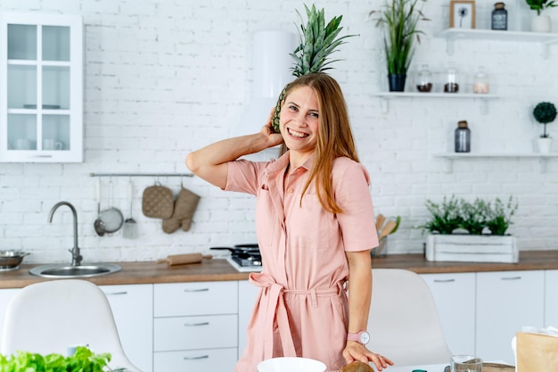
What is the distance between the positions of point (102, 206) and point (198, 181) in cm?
63

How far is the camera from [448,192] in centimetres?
462

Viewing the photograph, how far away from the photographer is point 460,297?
395 centimetres

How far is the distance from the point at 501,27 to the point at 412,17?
2.04ft

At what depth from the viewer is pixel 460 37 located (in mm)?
4566

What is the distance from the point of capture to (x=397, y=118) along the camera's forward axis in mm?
4539

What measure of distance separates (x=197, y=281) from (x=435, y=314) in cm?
138

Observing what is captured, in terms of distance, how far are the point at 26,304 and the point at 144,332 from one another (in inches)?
43.5

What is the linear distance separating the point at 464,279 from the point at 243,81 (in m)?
1.89

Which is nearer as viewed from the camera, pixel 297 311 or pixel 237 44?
pixel 297 311

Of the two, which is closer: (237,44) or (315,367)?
(315,367)

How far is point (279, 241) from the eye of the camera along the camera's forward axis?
2.19 metres

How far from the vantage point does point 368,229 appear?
2.12 meters

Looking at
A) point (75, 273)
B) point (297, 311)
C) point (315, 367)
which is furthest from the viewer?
point (75, 273)

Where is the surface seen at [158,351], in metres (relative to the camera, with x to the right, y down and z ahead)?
(-0.67, 0.91, 3.59)

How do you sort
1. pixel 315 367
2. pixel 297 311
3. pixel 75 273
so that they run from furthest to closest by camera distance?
pixel 75 273
pixel 297 311
pixel 315 367

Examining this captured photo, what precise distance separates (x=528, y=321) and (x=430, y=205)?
3.32 ft

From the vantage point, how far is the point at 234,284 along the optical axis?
3.67m

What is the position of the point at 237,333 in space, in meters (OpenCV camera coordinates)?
(-0.24, 0.84, 3.70)

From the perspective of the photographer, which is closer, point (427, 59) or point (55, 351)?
point (55, 351)

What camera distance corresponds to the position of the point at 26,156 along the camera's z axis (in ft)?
12.1

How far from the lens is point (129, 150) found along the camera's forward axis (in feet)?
13.6

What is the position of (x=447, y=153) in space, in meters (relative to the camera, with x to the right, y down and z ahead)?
(1.16, -0.22, 4.48)
